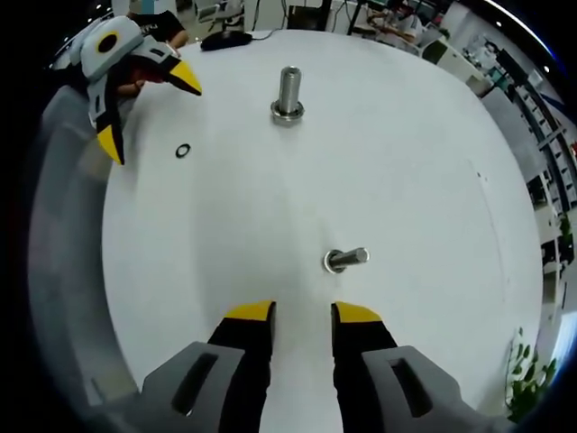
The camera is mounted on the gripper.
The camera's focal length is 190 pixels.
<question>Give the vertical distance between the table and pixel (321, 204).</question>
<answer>0.0 centimeters</answer>
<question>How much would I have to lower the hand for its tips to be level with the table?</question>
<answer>2.1 centimeters</answer>
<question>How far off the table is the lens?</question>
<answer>15.7 centimeters</answer>
